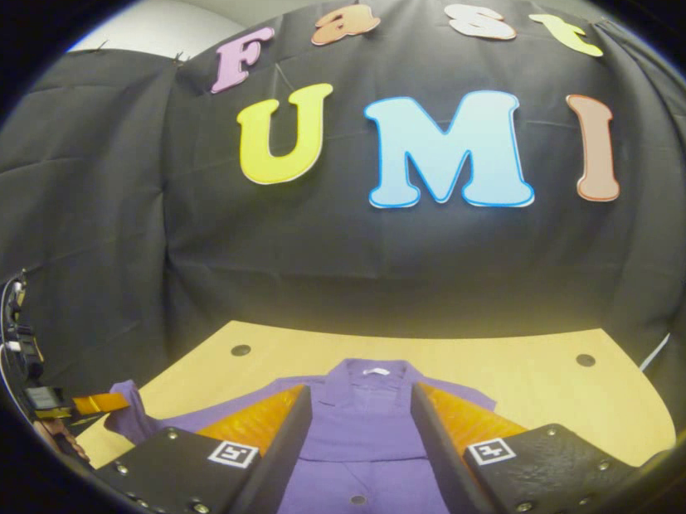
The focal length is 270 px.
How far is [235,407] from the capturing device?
0.373 m

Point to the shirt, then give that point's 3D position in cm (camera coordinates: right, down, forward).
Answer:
(362,458), at (1.9, 29.3, 24.8)

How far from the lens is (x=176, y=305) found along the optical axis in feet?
2.988

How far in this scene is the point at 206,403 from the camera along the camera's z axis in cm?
39.9

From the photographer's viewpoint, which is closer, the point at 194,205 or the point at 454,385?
the point at 454,385

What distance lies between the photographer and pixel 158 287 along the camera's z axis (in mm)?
850

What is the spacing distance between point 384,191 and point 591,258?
1.752ft

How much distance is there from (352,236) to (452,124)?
0.372 metres

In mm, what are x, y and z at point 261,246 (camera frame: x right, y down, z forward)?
(-224, -33, 708)

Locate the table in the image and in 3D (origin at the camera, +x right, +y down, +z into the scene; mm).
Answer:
(544,391), at (367, 281, 322)

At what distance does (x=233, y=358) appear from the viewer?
22.29 inches

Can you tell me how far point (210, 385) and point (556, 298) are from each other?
820 millimetres

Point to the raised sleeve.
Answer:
(138, 424)

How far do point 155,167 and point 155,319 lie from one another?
0.668 meters

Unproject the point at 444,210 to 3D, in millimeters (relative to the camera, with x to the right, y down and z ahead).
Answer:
(211, -112, 522)

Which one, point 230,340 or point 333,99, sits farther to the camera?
point 230,340

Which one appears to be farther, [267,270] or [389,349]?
[267,270]

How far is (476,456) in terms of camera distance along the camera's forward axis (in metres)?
0.055

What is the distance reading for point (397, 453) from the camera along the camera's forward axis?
0.827 ft

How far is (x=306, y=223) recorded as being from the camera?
25.66 inches
